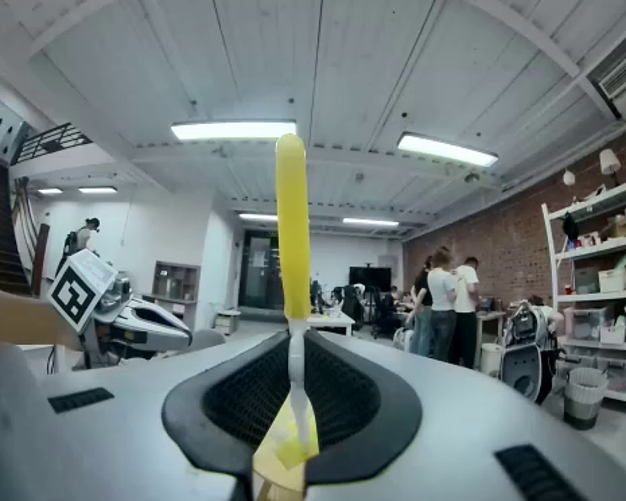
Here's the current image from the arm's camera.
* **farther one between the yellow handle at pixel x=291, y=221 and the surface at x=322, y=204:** The surface at x=322, y=204.
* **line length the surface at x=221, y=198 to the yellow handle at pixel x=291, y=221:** 412 cm.
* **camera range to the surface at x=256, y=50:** 110 cm.
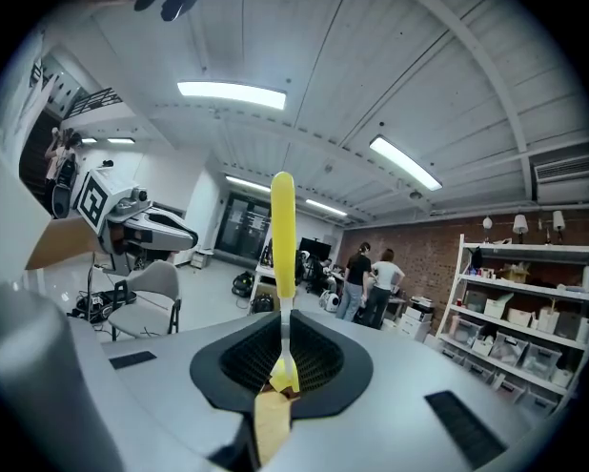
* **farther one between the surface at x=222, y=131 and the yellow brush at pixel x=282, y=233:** The surface at x=222, y=131.
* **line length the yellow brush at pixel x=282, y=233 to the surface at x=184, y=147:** 395 cm.
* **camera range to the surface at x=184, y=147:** 245 cm.
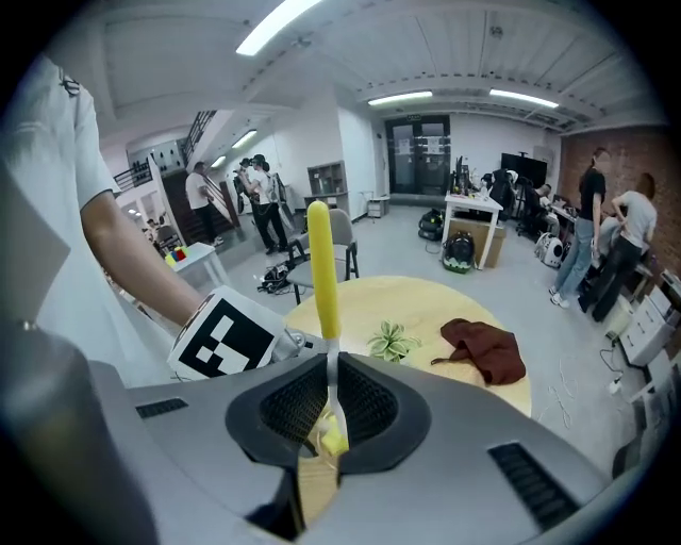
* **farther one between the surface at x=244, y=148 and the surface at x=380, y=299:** The surface at x=244, y=148.
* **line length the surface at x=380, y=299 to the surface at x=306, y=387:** 38 cm.
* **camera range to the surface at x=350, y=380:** 9 cm.
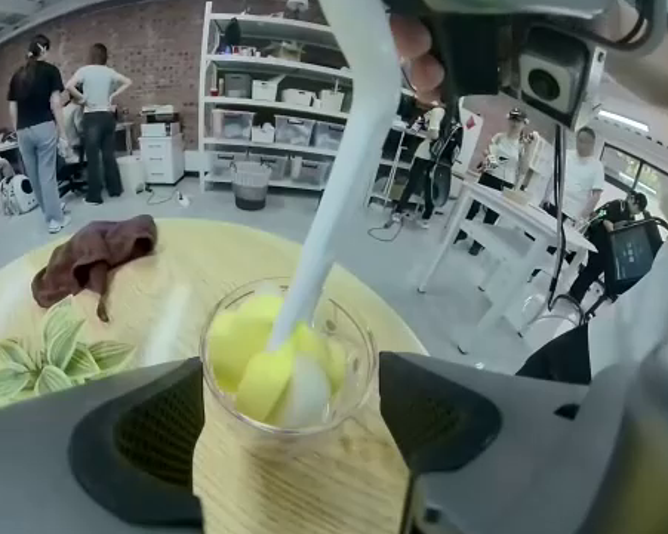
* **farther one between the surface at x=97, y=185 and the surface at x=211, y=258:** The surface at x=97, y=185.
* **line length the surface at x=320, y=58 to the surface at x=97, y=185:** 272 cm.
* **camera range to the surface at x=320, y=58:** 189 cm.
